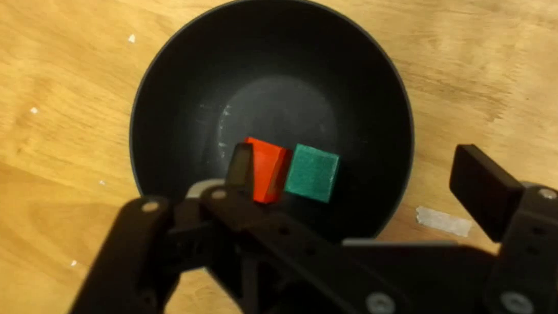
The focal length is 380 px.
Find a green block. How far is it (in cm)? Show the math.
Pixel: (313, 172)
Endpoints: (306, 198), (319, 149)
Size in the image = sqrt((319 - 306)^2 + (198 - 149)^2) = 51 px
Physical size: about 3.5 cm
Distance = focal length * physical size / size in the image = 380 * 3.5 / 51 = 26.1 cm
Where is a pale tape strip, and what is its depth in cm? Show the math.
Pixel: (443, 221)
Endpoints: (415, 214), (470, 230)
Size in the image = sqrt((470 - 415)^2 + (230 - 214)^2) = 57 px
Physical size: about 4.0 cm
Distance = focal length * physical size / size in the image = 380 * 4.0 / 57 = 26.7 cm
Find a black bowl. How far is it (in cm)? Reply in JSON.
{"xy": [276, 42], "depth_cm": 26.5}
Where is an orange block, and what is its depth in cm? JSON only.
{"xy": [268, 170], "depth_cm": 25.2}
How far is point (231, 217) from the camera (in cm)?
10.3
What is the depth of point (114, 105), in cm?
30.4
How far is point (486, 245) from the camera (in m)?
0.270
